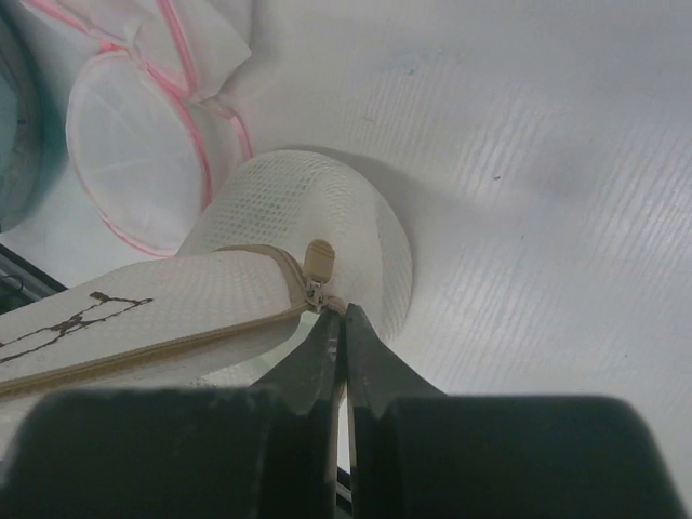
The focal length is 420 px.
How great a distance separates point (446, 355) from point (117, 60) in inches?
12.12

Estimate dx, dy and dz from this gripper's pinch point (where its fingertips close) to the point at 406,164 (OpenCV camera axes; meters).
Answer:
(0.036, -0.078, 0.103)

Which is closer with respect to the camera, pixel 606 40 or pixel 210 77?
pixel 606 40

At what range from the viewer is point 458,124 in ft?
0.763

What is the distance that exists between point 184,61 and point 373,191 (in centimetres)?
12.6

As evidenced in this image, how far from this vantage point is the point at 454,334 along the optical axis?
266mm

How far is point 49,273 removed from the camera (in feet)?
1.570

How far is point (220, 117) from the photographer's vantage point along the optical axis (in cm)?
30.1

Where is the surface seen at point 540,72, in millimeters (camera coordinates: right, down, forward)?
(96, -96, 208)

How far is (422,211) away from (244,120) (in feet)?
0.470

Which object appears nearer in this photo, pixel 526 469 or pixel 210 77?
pixel 526 469

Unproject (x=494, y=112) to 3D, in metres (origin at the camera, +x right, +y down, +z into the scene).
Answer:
(0.078, -0.081, 0.223)

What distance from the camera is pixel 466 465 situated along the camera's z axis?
3.0cm

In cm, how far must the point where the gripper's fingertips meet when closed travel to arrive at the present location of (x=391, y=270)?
9.9

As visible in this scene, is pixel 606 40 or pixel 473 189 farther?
pixel 473 189

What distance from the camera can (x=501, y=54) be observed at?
21.4 cm

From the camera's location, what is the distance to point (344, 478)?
13.52 inches

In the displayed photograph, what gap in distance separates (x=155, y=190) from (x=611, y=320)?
338 millimetres

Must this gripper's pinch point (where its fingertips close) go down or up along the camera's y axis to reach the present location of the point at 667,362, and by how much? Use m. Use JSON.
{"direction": "down", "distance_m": 0.033}

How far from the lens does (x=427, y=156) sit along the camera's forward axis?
245 mm

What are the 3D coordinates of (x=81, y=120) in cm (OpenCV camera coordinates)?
(-21.8, -11.9, 34.3)

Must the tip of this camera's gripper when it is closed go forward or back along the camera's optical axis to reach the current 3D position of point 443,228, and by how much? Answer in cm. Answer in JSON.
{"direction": "forward", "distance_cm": 10.2}

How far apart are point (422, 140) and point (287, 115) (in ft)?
0.313

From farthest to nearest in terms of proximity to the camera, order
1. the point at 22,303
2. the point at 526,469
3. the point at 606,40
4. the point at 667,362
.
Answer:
the point at 22,303, the point at 667,362, the point at 606,40, the point at 526,469

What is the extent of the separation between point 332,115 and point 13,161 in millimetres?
294

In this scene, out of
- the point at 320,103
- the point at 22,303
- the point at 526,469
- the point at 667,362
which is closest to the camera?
the point at 526,469

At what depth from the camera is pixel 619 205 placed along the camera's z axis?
20.8 cm
